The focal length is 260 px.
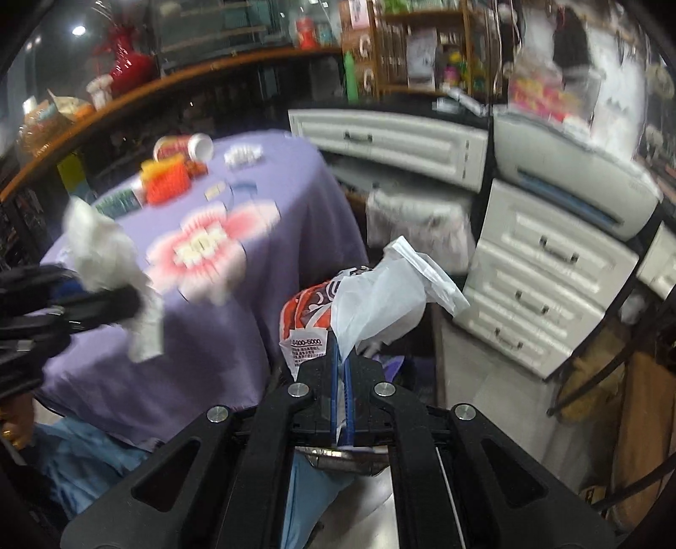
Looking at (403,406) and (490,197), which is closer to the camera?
(403,406)

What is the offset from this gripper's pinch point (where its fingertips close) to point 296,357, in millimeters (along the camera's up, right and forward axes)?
(-11, -25, 9)

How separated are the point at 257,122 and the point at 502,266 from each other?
162.5cm

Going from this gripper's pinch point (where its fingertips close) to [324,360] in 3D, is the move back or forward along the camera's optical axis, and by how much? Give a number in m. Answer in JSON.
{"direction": "back", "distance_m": 0.032}

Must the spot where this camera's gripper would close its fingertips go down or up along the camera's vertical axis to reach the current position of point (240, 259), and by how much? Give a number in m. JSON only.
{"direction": "up", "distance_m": 0.048}

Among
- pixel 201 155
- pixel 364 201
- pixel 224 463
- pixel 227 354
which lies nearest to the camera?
pixel 224 463

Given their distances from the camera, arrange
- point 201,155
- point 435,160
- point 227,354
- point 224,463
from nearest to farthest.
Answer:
point 224,463 → point 227,354 → point 201,155 → point 435,160

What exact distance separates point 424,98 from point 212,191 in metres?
0.730

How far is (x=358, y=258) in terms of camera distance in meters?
0.467

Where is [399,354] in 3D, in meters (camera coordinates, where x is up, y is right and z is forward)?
(-0.176, 0.131, 0.532)

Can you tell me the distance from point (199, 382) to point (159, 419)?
0.190 feet

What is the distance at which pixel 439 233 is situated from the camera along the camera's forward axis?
26.30 inches

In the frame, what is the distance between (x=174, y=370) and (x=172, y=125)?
2.549 meters

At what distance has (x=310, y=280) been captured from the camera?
1.353ft

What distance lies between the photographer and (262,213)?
258mm

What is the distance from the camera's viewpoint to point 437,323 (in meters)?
0.330

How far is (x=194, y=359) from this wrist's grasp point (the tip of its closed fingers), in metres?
0.149

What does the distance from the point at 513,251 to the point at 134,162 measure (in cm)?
215.0

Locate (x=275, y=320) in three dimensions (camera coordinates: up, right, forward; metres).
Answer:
(-0.057, -0.076, 0.301)

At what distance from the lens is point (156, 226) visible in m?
0.282

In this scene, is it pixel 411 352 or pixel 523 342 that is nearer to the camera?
pixel 411 352

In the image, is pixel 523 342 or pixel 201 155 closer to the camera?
pixel 201 155

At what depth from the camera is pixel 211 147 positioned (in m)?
0.491

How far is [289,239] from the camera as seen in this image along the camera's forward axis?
26.9cm

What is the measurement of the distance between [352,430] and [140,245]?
0.323m

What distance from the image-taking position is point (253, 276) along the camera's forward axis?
0.232 meters

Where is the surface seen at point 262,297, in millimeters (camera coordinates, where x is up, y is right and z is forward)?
(-26, -81, 266)
